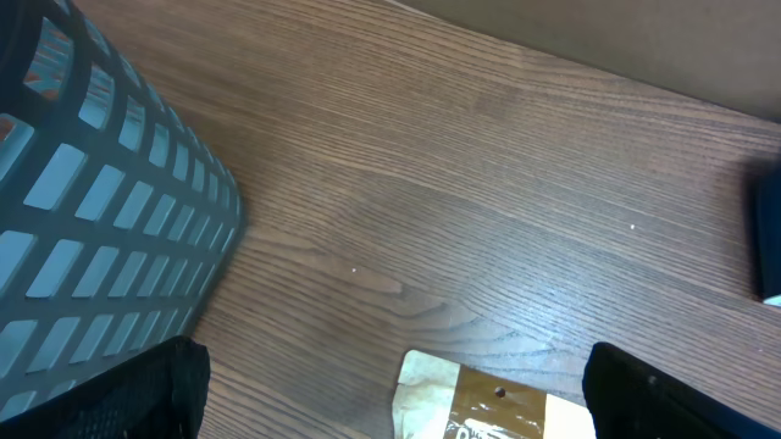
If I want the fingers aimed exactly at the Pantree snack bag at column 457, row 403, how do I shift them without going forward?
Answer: right by 0.049 m, down by 0.180 m
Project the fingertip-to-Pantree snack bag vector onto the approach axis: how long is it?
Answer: 0.134 m
